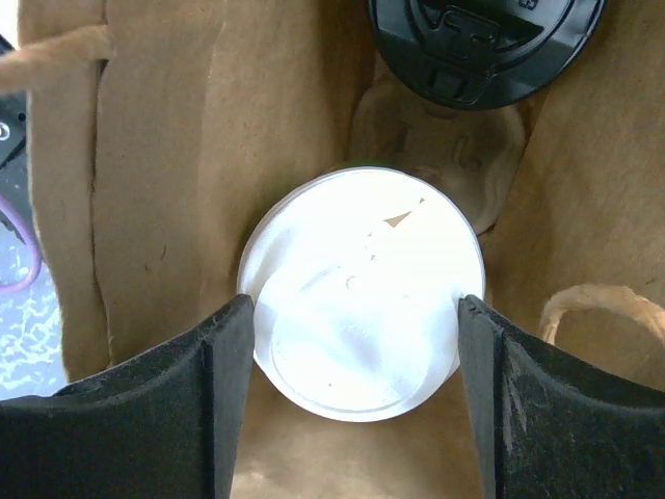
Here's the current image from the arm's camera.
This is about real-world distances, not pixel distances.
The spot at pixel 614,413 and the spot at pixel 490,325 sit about 6 cm from each other.
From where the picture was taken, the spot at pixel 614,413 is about 5 cm away.
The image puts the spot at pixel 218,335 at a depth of 11 cm.
